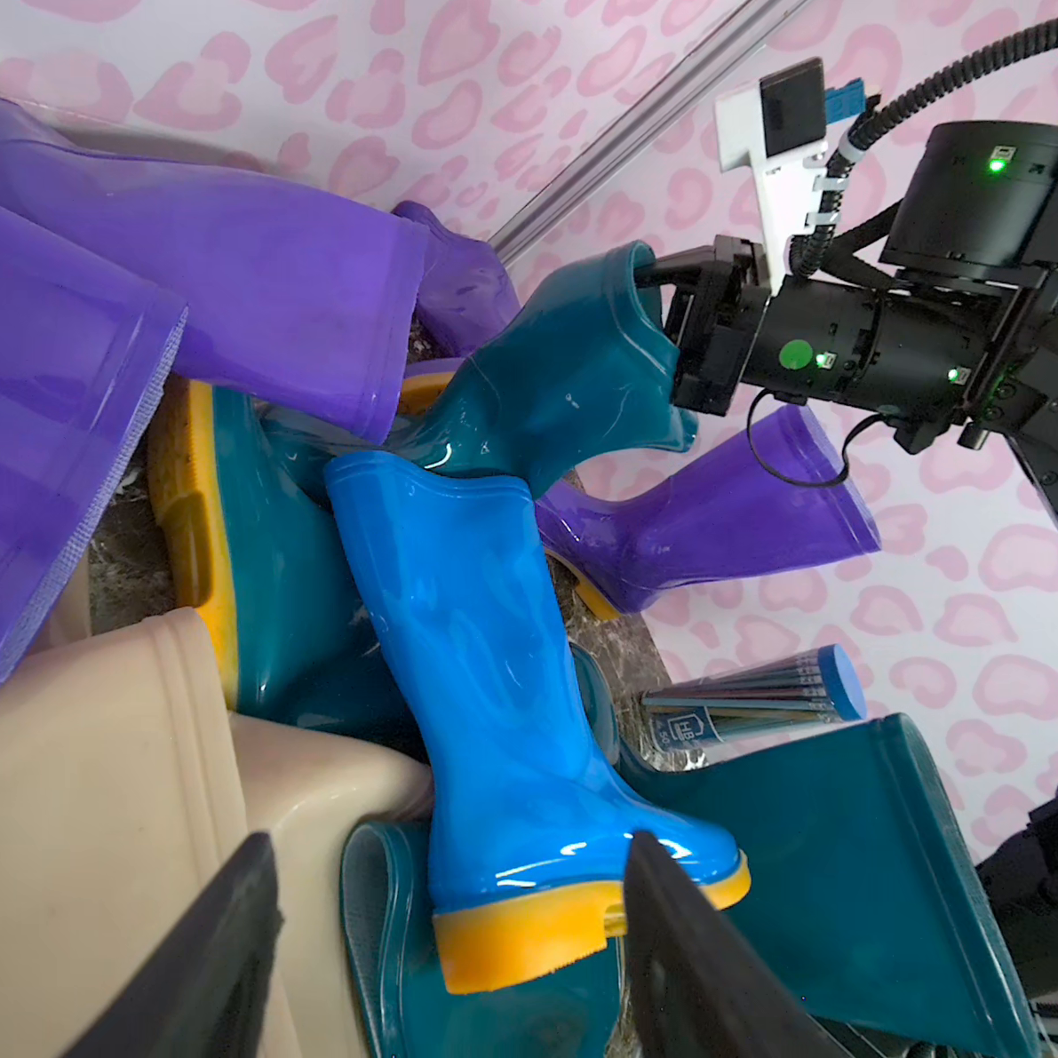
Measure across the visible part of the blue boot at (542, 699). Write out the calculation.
True size ≈ 26.2 cm
Edges: (489, 478), (602, 949)
Size in the image = √((602 - 489)² + (949 - 478)²) = 484 px
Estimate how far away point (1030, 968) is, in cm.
34.9
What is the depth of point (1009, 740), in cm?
64.0
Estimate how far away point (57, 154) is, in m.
0.298
